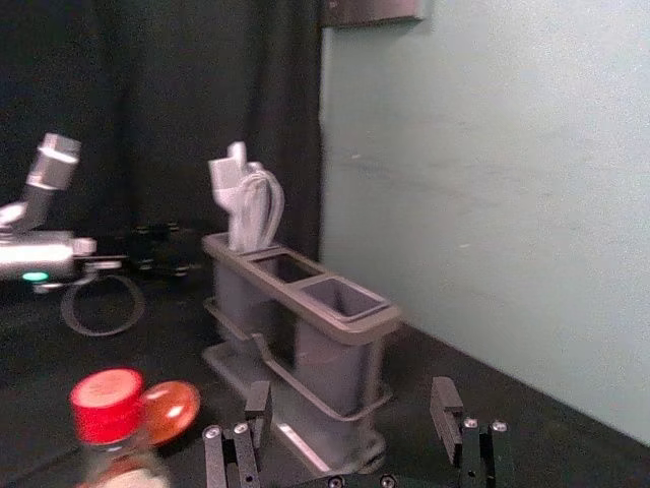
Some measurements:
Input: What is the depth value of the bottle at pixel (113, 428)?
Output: I'd say 18.8 cm.
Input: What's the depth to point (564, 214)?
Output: The depth is 69.1 cm.
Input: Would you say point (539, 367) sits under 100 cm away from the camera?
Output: Yes
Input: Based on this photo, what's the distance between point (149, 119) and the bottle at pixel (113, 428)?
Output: They're about 81.9 cm apart.
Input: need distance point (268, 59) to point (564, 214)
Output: I get 72.0 cm.
